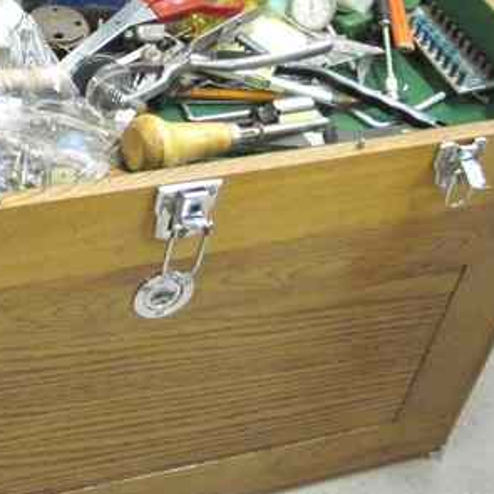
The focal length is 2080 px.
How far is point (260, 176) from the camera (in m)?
1.274
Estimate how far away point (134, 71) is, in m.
1.412
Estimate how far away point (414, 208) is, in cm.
134.2
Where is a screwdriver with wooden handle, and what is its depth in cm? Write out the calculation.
Pixel: (196, 139)
Endpoints: (121, 148), (329, 124)
Span in pixels = √((329 − 121)² + (148 − 124)²) = 209 px
Physical span ≈ 13.0 cm
Distance = focal length × physical span / span in pixels = 2080 × 13.0 / 209 = 129.4 cm
